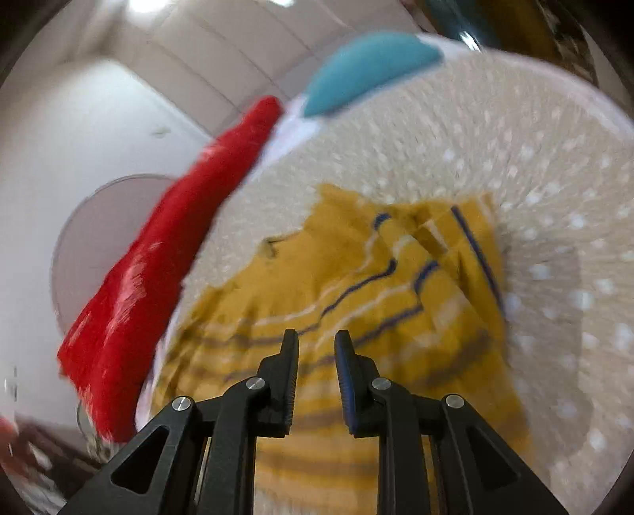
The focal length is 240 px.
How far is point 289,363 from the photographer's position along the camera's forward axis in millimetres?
93

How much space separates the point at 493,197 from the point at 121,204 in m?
1.84

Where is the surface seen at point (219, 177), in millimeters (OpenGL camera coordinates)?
(-308, 319, -727)

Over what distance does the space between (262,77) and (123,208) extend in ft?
4.90

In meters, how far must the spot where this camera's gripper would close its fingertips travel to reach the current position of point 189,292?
0.55

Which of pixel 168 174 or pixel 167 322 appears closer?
pixel 167 322

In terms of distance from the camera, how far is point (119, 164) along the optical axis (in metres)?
1.30

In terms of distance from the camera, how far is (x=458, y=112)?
270 mm

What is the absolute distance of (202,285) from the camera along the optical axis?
541 millimetres

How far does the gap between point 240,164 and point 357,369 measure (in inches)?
33.80

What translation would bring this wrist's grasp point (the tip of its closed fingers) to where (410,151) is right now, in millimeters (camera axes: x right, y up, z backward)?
(140, 211, -171)

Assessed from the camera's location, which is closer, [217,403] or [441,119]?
[217,403]

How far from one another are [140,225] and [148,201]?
7.84 inches

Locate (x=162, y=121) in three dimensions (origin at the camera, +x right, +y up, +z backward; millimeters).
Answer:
(-1384, 1405, -1614)

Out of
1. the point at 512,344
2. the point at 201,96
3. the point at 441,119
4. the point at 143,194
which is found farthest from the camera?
the point at 201,96

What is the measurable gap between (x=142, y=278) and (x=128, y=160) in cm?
156.0

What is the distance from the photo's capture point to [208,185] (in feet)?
2.30

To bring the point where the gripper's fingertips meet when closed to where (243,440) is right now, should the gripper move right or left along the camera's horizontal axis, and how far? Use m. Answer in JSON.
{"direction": "left", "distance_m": 0.019}

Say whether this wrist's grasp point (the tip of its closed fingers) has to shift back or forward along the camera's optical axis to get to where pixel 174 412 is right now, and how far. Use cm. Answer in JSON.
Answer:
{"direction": "back", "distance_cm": 7.1}

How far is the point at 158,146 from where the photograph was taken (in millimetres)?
1584

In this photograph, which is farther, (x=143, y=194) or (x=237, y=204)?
(x=143, y=194)

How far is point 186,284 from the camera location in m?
0.62

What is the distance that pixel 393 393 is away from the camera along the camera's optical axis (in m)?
0.07

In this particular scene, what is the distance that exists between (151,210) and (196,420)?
179.8cm

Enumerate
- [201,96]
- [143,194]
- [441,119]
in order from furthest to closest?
[201,96]
[143,194]
[441,119]

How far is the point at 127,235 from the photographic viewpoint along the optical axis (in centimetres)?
123.9

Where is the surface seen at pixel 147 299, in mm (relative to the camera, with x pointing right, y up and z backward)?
(-436, -69, -538)
